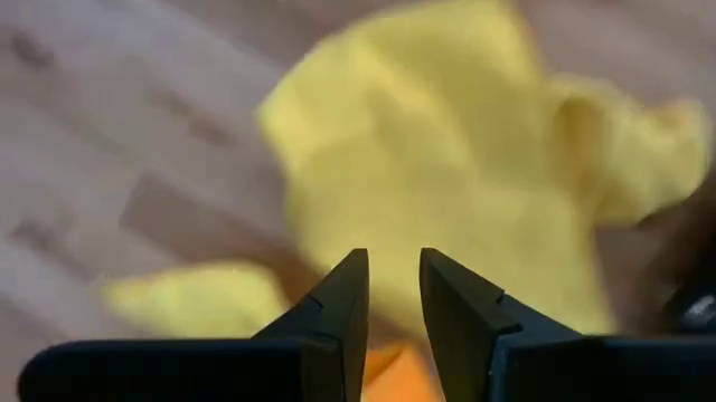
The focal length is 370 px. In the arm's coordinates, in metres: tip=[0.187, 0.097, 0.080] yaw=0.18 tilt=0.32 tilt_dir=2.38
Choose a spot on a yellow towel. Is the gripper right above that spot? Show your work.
Yellow towel: pixel (459, 154)
Spot straight below the gripper: (414, 226)
Gap right in the picture ≈ 0.020 m
Gap up in the picture ≈ 0.035 m
Picture right, in the arm's axes = (cos(yaw), sin(yaw)) = (cos(0.18), sin(0.18)) = (0.984, 0.179)
Picture up, in the arm's axes = (-sin(yaw), cos(yaw)) = (-0.179, 0.984)
Move = gap right × picture right + gap up × picture up = 0.020 × (0.984, 0.179) + 0.035 × (-0.179, 0.984) = (0.013, 0.038) m
Goal = tip + move = (0.187, 0.097) + (0.013, 0.038) = (0.200, 0.135) m
Distance to move = √(0.013² + 0.038²) = 0.040 m
Lined up (within 0.02 m)? 0.040 ≥ 0.02, so no
